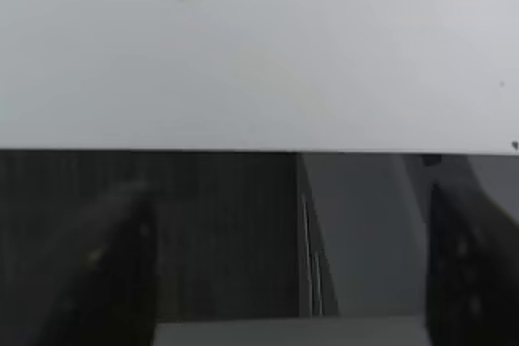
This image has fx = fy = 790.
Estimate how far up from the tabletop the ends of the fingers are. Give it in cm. about 10.1 cm
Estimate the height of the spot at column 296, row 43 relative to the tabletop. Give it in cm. about 0.0 cm
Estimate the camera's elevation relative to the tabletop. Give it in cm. about 20.8 cm
